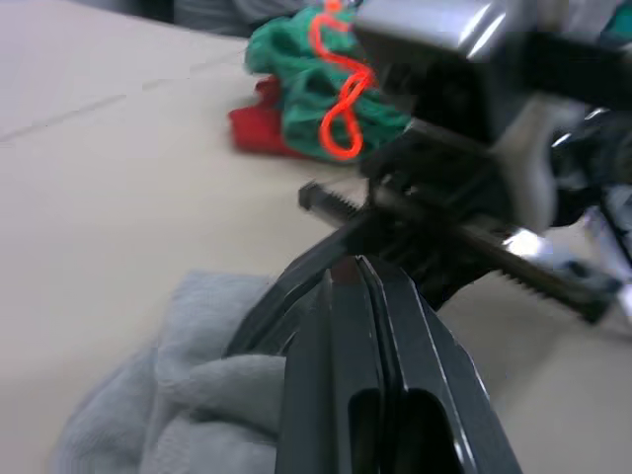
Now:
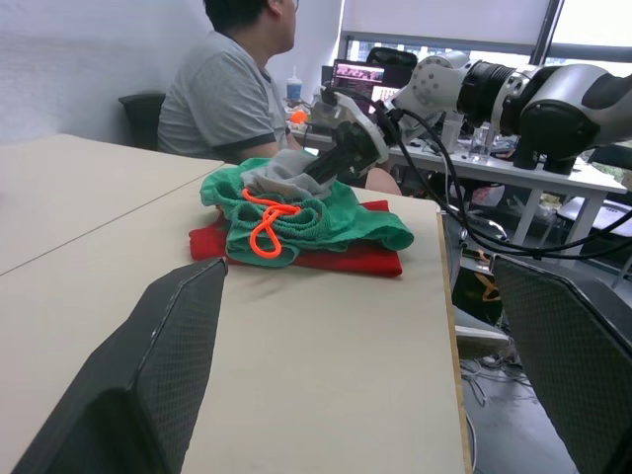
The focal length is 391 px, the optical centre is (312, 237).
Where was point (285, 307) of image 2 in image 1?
hidden
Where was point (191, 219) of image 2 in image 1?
[224, 102]
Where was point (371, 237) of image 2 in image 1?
hidden
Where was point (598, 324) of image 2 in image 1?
on the gripper
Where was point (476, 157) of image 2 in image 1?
hidden
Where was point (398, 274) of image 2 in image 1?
hidden
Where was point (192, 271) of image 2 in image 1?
on the gripper
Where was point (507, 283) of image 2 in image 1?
on the gripper
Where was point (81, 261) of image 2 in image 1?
[87, 139]
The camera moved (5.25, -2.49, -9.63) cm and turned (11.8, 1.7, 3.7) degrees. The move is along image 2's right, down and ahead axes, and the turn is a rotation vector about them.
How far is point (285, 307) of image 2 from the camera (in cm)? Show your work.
Same point in image 1: hidden, so can't triangulate
Depth ≈ 33.1 cm
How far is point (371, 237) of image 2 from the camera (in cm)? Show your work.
Same point in image 1: hidden, so can't triangulate
Depth ≈ 41.3 cm
